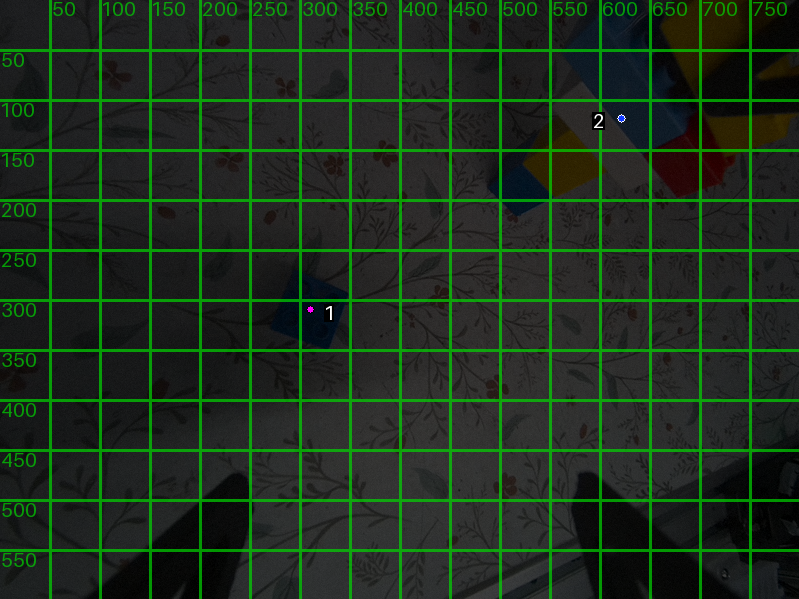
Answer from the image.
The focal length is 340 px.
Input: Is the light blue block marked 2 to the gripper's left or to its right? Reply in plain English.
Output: To bring the tool in line with the light blue block marked 2, nudge it right.
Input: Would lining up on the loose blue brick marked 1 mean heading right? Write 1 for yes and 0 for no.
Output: 0
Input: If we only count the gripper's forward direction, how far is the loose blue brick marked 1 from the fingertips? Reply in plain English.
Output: Depth-wise, along the approach, the loose blue brick marked 1 lies in front of the fingers by 92 millimetres.
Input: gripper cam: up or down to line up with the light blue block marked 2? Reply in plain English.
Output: In the camera picture, the vertical way to aim at the light blue block marked 2 is up.
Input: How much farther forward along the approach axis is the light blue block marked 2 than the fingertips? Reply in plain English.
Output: The light blue block marked 2 lies ahead of the gripper tips, along the gripper axis, by 115 millimetres.
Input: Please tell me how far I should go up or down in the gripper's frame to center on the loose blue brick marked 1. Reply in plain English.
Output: In the gripper frame, the vertical correction needed to align with the loose blue brick marked 1 is 5 millimetres up.
